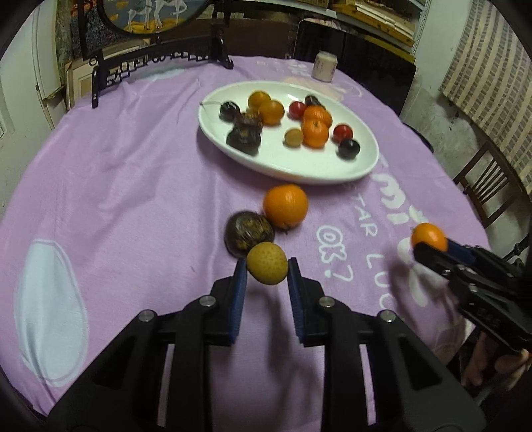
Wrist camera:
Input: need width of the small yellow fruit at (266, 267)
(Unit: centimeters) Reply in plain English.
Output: A grasp on the small yellow fruit at (266, 267) requires a jaw opening of about 2.3 cm.
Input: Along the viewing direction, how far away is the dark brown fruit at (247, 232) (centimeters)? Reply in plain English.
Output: Judging by eye, the dark brown fruit at (247, 232) is 15.5 cm from the camera.
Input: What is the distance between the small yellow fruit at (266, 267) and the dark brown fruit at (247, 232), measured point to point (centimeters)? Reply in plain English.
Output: The vector from the small yellow fruit at (266, 267) to the dark brown fruit at (247, 232) has a length of 5.1 cm.
